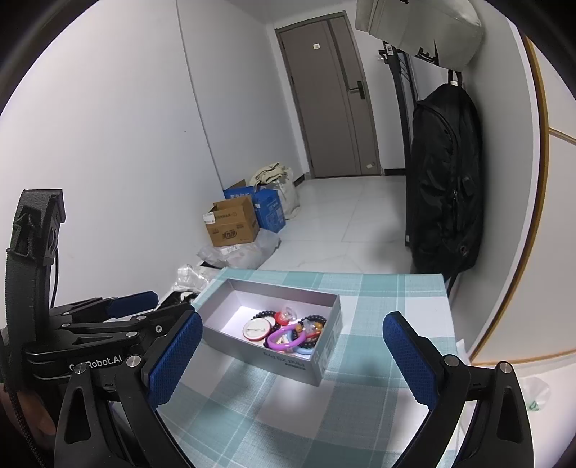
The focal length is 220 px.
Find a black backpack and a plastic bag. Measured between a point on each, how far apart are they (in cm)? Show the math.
Black backpack: at (445, 182), depth ≈ 33.2 cm
Plastic bag: at (248, 255), depth ≈ 115.7 cm
Offset in the image plane ≈ 54.4 cm
Depth offset = 115.7 - 33.2 = 82.5 cm
Total distance = √(offset in the image plane² + depth offset²) = √(54.4² + 82.5²) = 98.8 cm
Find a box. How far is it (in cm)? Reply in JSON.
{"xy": [230, 223], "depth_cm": 117.3}
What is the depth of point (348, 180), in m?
2.270
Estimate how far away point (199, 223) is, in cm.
123.5
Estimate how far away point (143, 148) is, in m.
0.835
